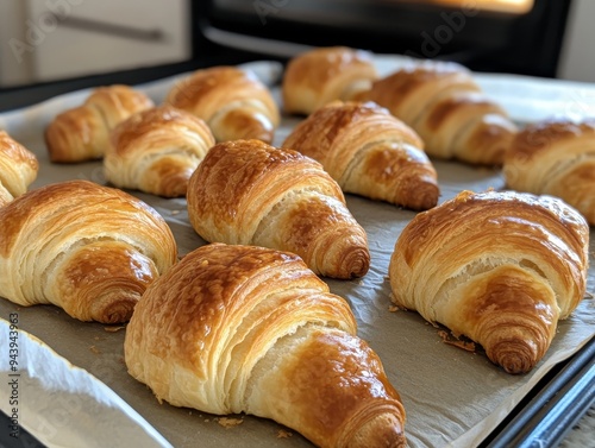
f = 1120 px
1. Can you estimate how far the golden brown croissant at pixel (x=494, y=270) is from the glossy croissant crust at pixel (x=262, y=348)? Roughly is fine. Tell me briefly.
The distance is about 12 centimetres.
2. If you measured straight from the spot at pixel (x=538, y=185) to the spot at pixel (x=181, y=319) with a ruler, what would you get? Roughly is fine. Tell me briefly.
Roughly 30 centimetres in a straight line.
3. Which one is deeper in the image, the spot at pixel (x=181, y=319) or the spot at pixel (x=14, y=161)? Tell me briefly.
The spot at pixel (x=14, y=161) is the farther one.
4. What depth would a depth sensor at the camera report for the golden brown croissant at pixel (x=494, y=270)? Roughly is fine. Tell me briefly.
It's about 50 centimetres away.
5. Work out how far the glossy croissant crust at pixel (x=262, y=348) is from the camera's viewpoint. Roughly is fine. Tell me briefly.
Its depth is about 44 centimetres.
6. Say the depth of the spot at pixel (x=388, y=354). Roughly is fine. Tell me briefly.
49 centimetres or so.
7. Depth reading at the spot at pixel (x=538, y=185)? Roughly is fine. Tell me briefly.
Approximately 66 centimetres.
